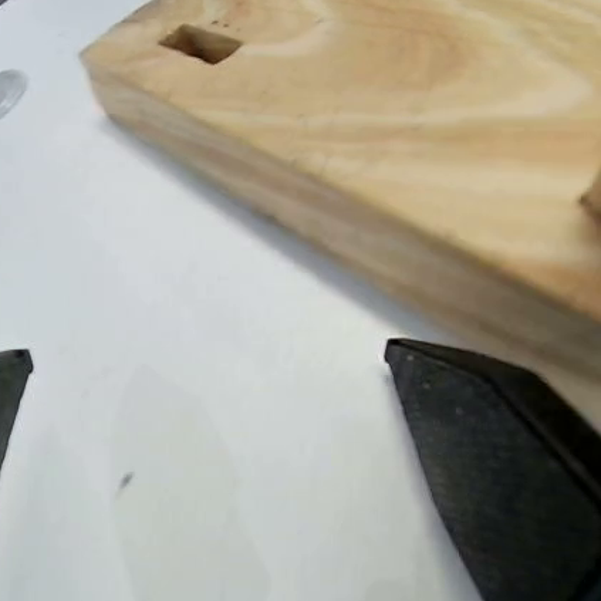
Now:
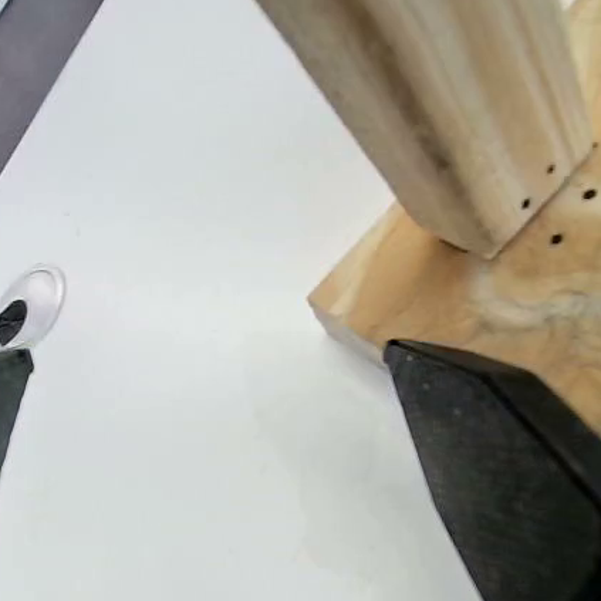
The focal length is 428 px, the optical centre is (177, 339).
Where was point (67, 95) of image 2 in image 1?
out of view
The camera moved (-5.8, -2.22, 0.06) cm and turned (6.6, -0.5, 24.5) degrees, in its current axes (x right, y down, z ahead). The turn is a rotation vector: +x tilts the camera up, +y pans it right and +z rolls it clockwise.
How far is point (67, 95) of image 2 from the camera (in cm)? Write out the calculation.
Match in image 1: out of view, so can't triangulate
Depth by eye ≈ 39.9 cm
